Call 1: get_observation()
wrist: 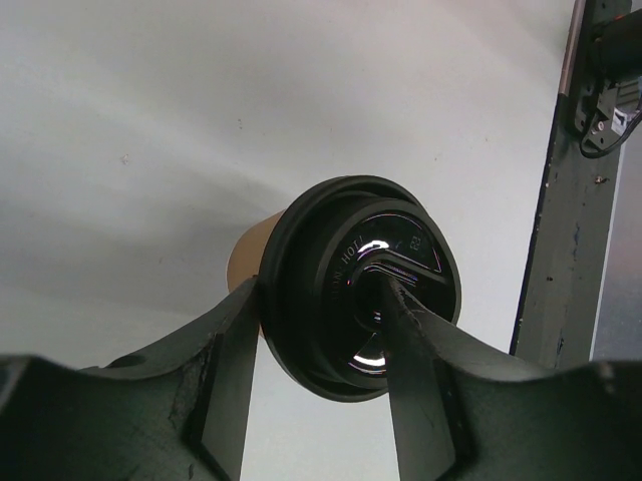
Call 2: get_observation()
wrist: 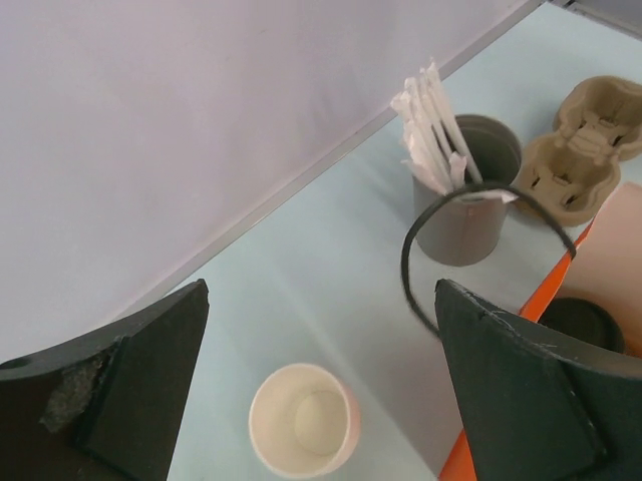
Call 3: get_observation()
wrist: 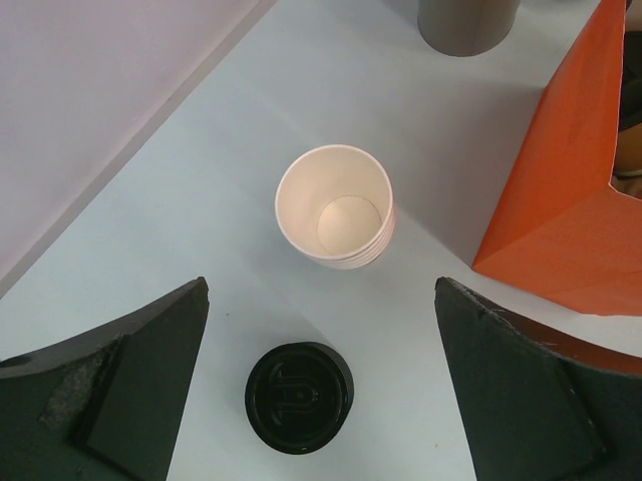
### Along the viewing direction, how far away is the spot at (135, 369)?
93mm

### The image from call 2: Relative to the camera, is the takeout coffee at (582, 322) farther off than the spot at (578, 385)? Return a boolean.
True

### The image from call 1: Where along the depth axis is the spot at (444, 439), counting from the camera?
68mm

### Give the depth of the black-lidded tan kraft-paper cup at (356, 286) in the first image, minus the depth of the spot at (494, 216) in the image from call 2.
-263mm

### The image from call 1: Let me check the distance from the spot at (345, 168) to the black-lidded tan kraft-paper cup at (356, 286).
140mm

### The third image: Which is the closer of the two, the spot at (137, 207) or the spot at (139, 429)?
The spot at (139, 429)

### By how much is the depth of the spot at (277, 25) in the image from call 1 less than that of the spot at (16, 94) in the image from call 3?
152mm

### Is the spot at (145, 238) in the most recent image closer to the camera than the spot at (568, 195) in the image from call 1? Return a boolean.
False

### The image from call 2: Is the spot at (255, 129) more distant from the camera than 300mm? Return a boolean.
True

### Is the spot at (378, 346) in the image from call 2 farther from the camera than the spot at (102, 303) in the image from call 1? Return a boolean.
True

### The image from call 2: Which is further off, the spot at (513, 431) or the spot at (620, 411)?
The spot at (513, 431)

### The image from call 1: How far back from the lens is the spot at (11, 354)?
171mm

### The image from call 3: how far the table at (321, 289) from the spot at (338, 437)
148mm

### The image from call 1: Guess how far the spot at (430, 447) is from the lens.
79mm

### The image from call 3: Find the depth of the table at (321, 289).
420mm

